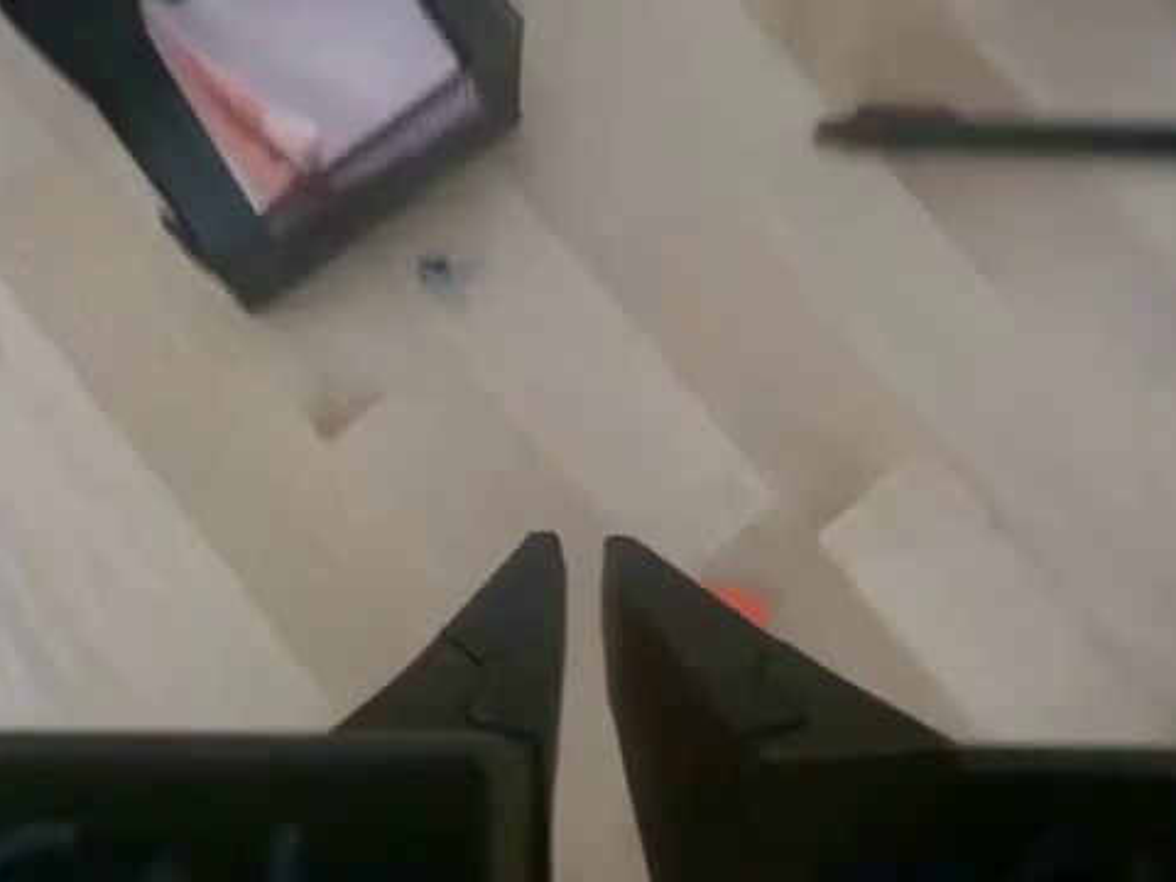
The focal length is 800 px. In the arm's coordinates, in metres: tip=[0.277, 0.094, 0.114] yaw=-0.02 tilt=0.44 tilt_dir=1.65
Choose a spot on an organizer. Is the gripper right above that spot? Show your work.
Organizer: at (322, 123)
Where the gripper would land: (559, 541)
Error right in the image ≈ -0.066 m
Error up in the image ≈ 0.119 m
Image right, in the arm's axes = (cos(yaw), sin(yaw)) = (cos(-0.02), sin(-0.02)) = (1.000, -0.020)
Image up, in the arm's axes = (-sin(yaw), cos(yaw)) = (0.020, 1.000)
Move = error right × image right + error up × image up = -0.066 × (1.000, -0.020) + 0.119 × (0.020, 1.000) = (-0.064, 0.120) m
Target = tip + move = (0.277, 0.094) + (-0.064, 0.120) = (0.213, 0.214) m
Distance to move = √((-0.064)² + 0.120²) = 0.136 m
Lined up (within 0.02 m)? 0.136 ≥ 0.02, so no
